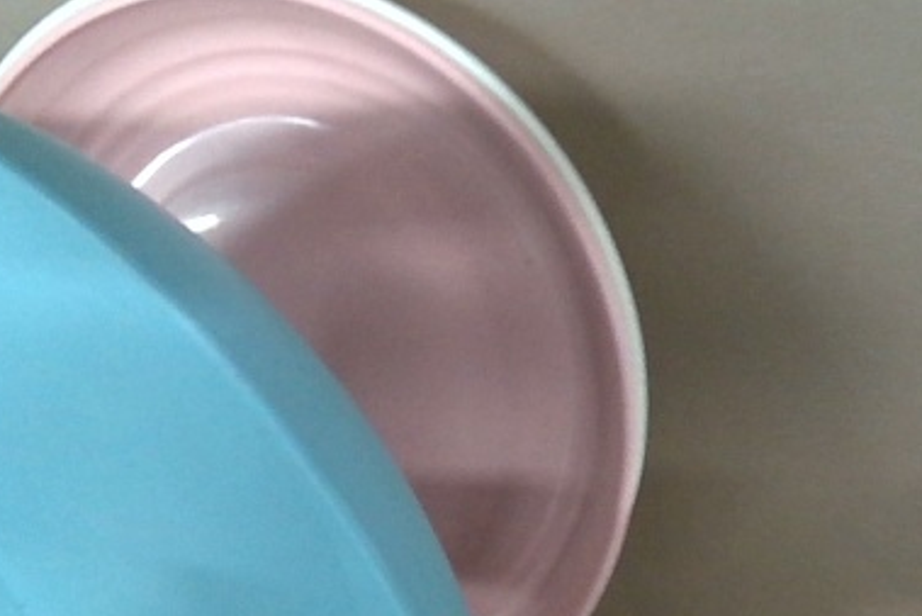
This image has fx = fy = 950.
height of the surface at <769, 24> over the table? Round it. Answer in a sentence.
The surface at <769, 24> is 0 centimetres above the table.
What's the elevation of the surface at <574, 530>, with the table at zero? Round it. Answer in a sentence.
Relative to the table, the height of the surface at <574, 530> is 2 centimetres.
